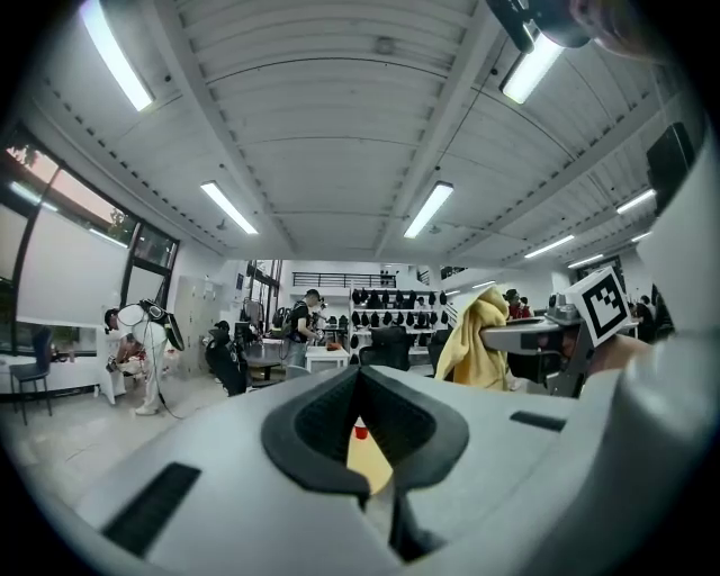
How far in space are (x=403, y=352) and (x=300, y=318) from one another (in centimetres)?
146.1

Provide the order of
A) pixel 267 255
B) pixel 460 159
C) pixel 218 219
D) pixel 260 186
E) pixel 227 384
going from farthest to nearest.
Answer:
pixel 267 255 > pixel 218 219 > pixel 260 186 > pixel 460 159 > pixel 227 384

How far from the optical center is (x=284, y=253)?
382.0 centimetres

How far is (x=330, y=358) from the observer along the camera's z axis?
2.174 metres

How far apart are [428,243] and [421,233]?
0.548 m

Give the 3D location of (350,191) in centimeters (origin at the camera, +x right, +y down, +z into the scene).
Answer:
(-11.1, -126.2, 211.7)

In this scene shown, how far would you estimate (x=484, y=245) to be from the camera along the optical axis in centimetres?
346.1

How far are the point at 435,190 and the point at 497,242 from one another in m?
2.943

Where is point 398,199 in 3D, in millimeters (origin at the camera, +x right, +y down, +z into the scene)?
(548, -1176, 2151)

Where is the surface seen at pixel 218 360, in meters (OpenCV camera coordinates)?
(-1.261, 0.679, 1.206)

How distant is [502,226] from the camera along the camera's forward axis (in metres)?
2.417

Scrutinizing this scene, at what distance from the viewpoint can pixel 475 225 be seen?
2.769m

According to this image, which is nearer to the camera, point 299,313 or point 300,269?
point 299,313

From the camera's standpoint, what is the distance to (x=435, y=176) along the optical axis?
175.3cm

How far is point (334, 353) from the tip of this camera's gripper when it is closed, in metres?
2.435

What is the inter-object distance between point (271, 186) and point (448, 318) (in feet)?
12.731

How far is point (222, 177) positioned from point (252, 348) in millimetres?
4833

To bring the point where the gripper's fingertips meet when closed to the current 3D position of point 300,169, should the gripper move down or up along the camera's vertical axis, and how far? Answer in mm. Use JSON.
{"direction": "up", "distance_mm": 1400}

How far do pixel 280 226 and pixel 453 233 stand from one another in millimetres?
3350

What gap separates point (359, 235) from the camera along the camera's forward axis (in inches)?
133.07

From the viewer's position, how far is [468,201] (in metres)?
2.163

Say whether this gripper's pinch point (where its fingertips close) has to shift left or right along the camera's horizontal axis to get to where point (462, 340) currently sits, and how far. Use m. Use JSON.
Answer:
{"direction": "right", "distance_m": 0.131}

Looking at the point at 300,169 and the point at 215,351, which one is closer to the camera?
the point at 215,351

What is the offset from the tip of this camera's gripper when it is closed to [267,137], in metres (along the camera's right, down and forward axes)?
(-0.898, -1.494, 1.113)

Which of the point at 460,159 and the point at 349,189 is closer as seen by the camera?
the point at 460,159

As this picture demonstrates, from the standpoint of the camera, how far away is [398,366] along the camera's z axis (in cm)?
149.2

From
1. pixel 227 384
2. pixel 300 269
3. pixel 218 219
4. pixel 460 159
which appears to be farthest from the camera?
pixel 300 269
